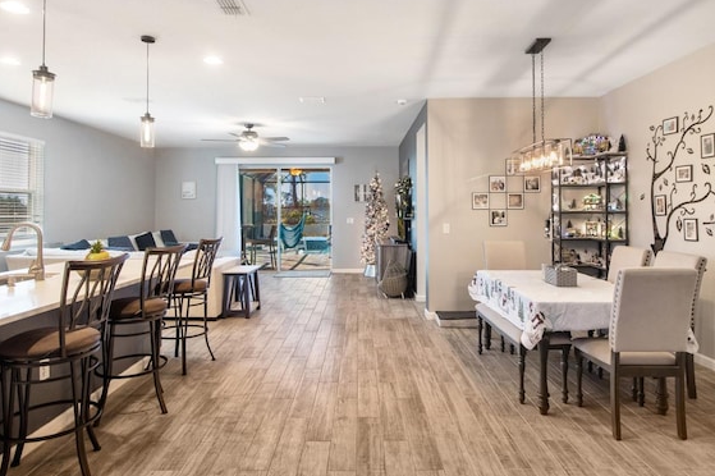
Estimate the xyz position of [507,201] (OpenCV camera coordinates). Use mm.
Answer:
(1849, -454, 5355)

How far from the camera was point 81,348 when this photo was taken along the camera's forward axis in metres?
2.08

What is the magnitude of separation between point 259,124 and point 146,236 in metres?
2.97

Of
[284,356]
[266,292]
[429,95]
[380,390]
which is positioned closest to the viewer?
[380,390]

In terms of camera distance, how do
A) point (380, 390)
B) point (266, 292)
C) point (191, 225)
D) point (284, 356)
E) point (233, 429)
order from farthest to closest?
point (191, 225), point (266, 292), point (284, 356), point (380, 390), point (233, 429)

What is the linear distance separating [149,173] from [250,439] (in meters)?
7.58

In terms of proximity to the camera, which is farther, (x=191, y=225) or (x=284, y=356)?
(x=191, y=225)

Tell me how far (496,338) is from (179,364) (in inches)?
124

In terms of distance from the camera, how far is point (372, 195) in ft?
27.0

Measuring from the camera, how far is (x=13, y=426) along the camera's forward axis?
2.25 m

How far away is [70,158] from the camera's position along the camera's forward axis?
6437 millimetres

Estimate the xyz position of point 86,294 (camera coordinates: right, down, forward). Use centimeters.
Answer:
(-136, 28, 212)

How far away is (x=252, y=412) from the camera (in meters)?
2.89

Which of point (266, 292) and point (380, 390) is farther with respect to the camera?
point (266, 292)

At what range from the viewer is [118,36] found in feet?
11.2

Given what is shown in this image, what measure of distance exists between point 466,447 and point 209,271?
2645 millimetres

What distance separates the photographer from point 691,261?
117 inches

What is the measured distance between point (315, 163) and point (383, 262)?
3.07 metres

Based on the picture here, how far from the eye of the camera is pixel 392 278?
647cm

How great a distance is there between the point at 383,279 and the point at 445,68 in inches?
132

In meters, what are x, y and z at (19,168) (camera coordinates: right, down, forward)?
(-4.49, -0.93, 5.57)

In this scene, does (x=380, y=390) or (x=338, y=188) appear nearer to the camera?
(x=380, y=390)

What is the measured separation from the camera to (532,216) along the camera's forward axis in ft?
17.6
